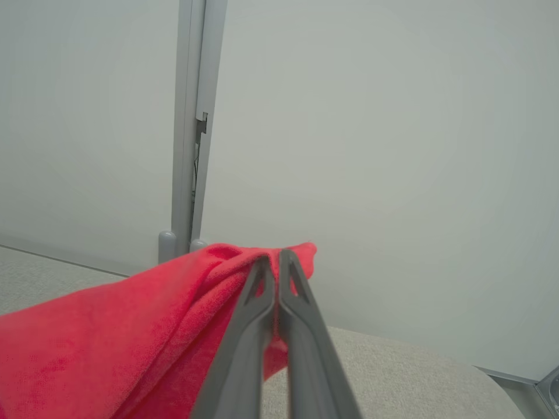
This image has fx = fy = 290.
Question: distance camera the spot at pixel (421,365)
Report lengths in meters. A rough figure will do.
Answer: 0.32 meters.

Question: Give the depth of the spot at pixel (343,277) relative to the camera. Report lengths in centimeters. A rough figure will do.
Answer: 63 centimeters.

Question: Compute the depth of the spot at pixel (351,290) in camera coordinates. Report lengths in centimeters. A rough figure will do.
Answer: 64 centimeters.

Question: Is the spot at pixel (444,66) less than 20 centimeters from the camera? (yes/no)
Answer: No.

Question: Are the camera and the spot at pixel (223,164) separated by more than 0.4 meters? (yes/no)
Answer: Yes.

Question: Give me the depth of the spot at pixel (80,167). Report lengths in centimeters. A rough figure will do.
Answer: 56 centimeters.

